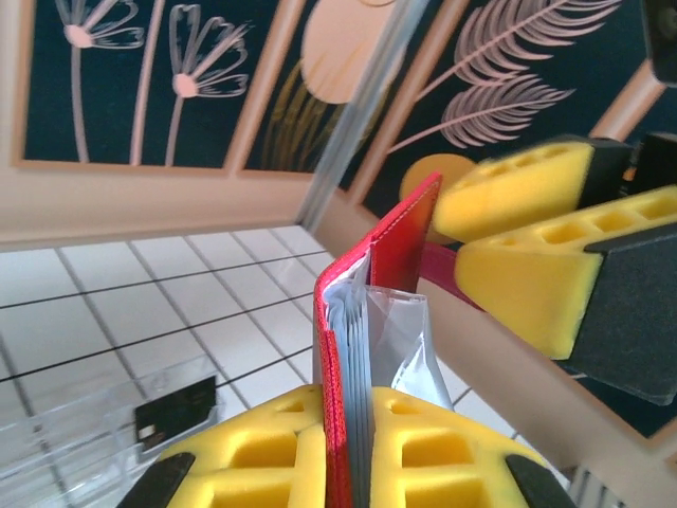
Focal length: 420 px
the holder near (x=401, y=236) depth estimate - 14.4 centimetres.
the point at (x=83, y=351) depth estimate - 47.5 centimetres.
the point at (x=620, y=65) depth estimate - 61.3 centimetres.
the point at (x=107, y=346) depth estimate - 49.3 centimetres.
the point at (x=212, y=181) depth estimate - 76.0 centimetres.
